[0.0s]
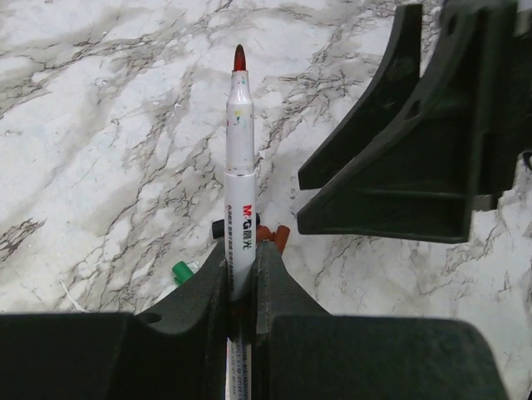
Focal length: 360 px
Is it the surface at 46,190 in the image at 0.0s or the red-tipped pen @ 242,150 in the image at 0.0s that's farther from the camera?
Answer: The surface at 46,190 in the image at 0.0s.
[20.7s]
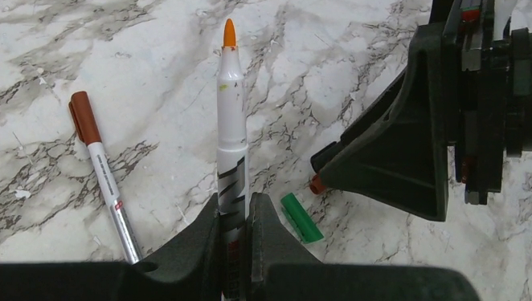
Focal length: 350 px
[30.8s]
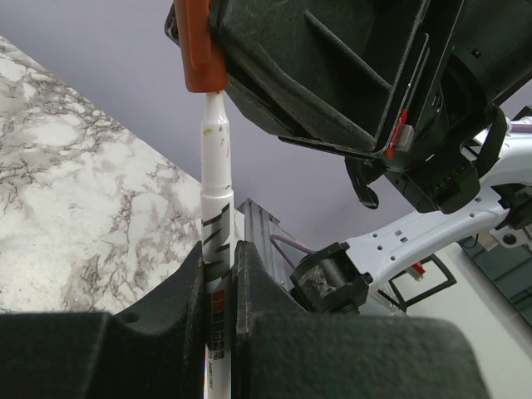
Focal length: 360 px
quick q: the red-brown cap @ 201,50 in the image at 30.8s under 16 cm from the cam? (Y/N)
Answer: Y.
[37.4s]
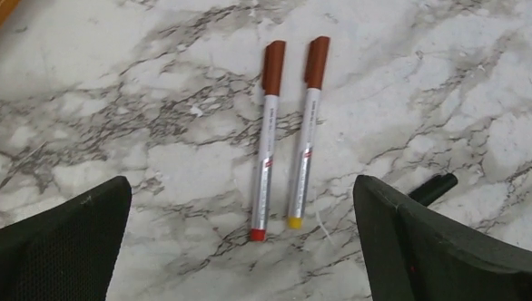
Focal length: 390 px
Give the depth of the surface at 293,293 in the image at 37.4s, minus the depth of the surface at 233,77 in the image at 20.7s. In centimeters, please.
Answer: 17.3 cm.
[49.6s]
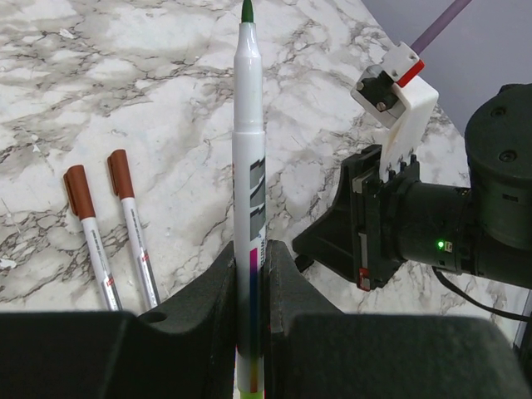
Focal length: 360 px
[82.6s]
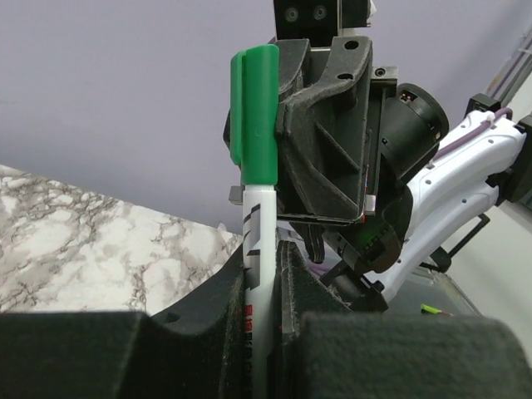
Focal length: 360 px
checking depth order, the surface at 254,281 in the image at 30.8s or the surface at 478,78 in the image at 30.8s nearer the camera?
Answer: The surface at 254,281 in the image at 30.8s.
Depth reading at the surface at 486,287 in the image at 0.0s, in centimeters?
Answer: 33.6 cm.
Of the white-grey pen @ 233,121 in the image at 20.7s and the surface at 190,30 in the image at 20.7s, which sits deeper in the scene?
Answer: The surface at 190,30 in the image at 20.7s.
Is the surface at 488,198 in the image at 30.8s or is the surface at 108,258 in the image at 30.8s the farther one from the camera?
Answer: The surface at 488,198 in the image at 30.8s.
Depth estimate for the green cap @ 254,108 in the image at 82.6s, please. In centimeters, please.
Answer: 10.9 cm.
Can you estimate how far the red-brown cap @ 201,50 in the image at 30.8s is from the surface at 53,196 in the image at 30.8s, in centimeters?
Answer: 36.0 cm.
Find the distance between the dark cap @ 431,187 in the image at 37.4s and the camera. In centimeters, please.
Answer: 29.5 cm.
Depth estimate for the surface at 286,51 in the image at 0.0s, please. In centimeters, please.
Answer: 39.6 cm.
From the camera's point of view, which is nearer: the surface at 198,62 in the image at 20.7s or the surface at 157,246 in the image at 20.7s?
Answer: The surface at 157,246 in the image at 20.7s.
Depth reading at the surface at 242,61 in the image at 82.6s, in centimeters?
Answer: 10.9 cm.
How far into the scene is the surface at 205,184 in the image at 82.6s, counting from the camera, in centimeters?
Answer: 68.7 cm.
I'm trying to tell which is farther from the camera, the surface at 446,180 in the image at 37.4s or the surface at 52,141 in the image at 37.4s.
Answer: The surface at 446,180 in the image at 37.4s.
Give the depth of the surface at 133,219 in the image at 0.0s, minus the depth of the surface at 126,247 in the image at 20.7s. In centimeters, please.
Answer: 6.5 cm.
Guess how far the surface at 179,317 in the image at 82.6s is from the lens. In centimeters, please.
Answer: 7.3 cm.
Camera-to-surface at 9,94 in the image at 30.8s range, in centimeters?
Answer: 43.3 cm.
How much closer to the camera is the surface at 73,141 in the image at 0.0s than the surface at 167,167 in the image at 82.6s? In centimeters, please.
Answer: 36.2 cm.
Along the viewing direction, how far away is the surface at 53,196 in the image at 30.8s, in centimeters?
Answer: 37.2 cm.
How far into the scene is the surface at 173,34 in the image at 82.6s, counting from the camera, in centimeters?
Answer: 55.4 cm.
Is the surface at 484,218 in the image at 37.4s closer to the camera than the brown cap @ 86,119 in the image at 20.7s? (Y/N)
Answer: N.
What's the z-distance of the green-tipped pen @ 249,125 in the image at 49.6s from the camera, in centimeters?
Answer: 10.3 cm.
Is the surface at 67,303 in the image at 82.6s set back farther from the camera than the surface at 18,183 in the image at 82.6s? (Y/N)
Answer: N.
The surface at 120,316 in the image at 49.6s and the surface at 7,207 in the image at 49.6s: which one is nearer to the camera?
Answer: The surface at 120,316 in the image at 49.6s.
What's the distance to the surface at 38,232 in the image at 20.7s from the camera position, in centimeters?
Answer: 21.5 cm.
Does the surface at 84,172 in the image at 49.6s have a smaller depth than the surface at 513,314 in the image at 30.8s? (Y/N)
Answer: Y.
